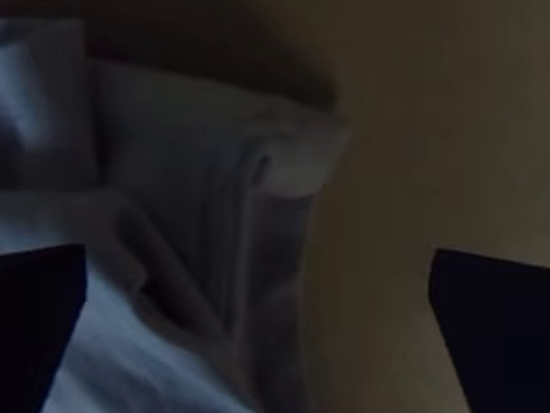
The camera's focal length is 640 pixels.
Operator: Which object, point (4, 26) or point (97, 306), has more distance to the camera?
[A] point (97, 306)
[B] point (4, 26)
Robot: [B]
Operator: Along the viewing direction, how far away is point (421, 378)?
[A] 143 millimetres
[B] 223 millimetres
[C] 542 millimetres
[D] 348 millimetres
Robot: [B]
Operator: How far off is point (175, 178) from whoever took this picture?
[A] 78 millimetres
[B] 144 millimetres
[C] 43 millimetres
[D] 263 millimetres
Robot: [B]
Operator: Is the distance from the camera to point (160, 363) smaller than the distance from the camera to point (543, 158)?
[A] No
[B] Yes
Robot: [B]
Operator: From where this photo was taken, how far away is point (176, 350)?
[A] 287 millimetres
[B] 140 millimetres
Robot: [B]
